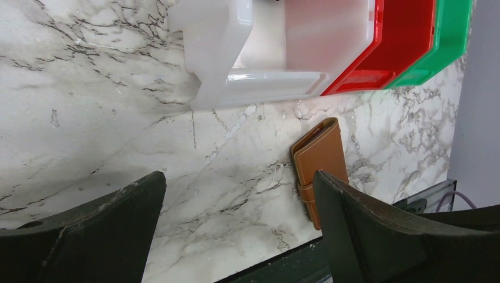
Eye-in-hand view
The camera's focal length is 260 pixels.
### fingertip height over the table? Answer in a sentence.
The tool tip's height over the table is 6 cm.

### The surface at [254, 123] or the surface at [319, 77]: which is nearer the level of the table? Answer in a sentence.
The one that's lower is the surface at [254, 123].

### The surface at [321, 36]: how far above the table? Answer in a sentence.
Relative to the table, the height of the surface at [321, 36] is 4 cm.

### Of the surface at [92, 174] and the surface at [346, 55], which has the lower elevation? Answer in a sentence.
Of the surface at [92, 174] and the surface at [346, 55], the surface at [92, 174] is lower.

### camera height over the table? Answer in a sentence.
The camera is 18 cm above the table.

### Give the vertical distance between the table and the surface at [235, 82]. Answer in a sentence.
Relative to the table, the height of the surface at [235, 82] is 5 cm.

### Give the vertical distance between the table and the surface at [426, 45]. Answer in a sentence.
The surface at [426, 45] is 8 cm above the table.

